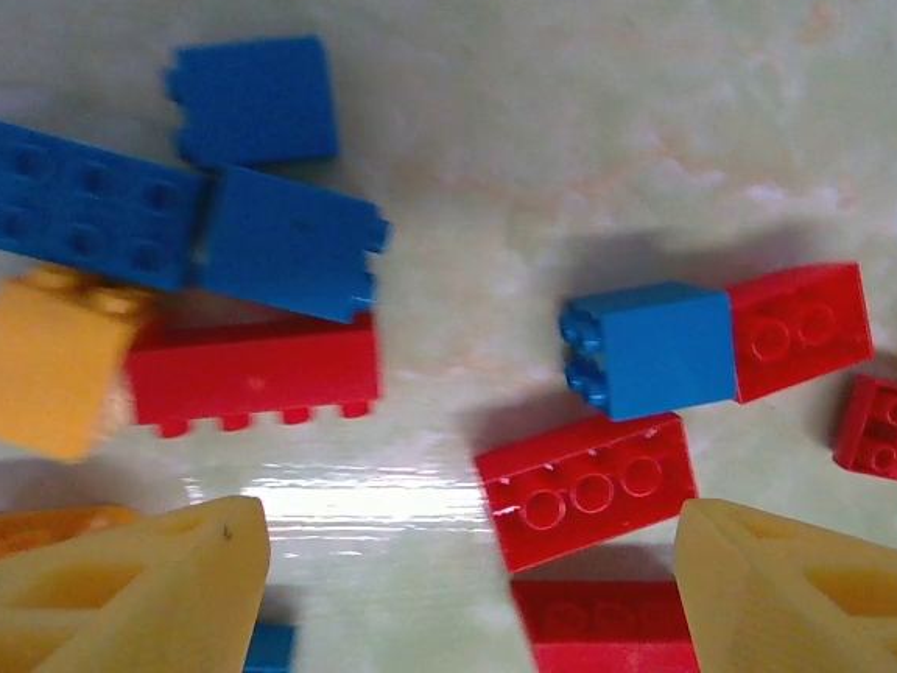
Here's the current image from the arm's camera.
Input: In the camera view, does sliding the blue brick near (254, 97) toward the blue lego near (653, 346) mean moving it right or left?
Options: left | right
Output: right
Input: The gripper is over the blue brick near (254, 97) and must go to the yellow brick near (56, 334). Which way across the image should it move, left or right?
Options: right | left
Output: left
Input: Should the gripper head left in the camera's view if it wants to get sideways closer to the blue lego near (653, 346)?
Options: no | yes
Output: no
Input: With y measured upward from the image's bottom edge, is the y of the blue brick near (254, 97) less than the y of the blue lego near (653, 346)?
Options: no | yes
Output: no
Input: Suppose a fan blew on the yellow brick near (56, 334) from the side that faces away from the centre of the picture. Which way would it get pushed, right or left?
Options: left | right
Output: right
